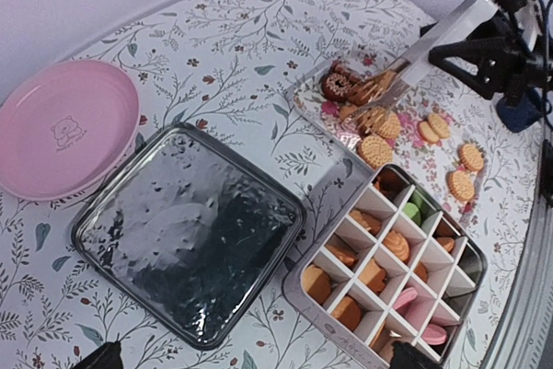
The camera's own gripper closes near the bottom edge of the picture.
Please find the distance between the pink plate @ column 65, row 127 and the gripper's fingertips. (Unit: centimetres)

35.3 cm

